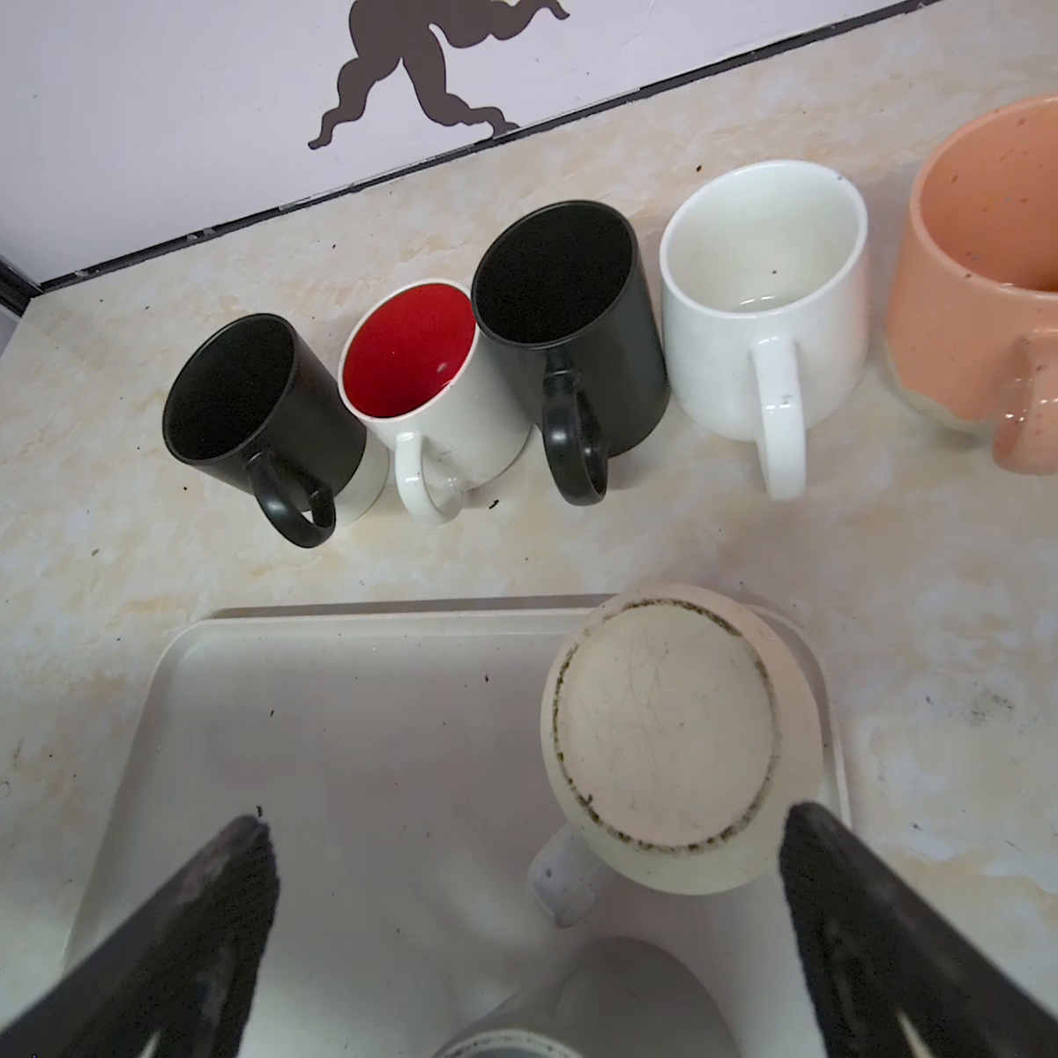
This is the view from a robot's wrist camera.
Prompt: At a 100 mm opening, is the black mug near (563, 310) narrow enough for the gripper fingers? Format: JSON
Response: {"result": true}

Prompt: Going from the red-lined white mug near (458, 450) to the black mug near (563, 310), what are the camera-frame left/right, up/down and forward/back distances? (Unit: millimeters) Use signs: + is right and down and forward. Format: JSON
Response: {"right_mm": 56, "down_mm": -71, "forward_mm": 11}

